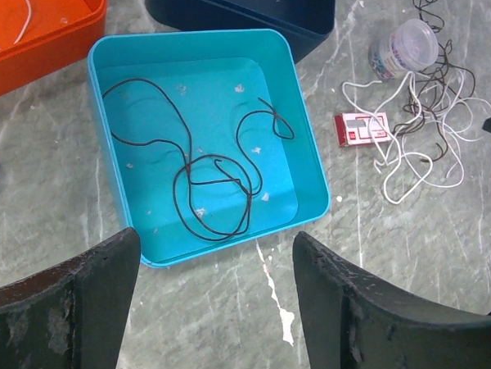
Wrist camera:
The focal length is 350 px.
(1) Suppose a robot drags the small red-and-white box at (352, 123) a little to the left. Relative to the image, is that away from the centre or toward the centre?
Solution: toward the centre
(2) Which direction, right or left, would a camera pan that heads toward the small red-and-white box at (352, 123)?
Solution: right
